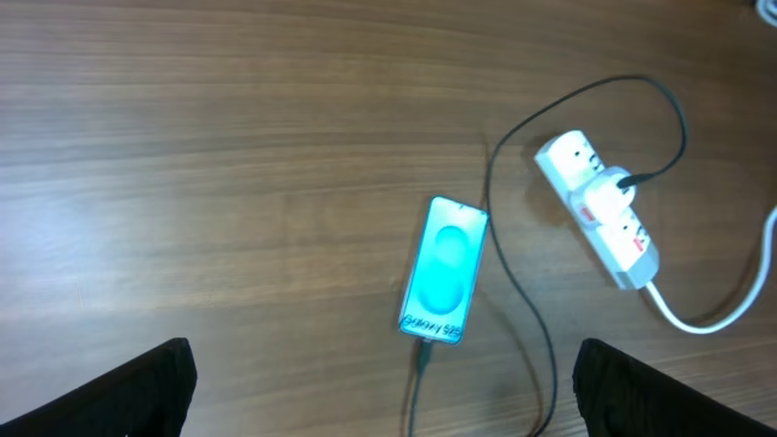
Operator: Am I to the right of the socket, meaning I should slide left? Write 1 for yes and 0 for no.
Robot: 0
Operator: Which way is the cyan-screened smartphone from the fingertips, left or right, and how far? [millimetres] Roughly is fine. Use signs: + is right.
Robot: 57
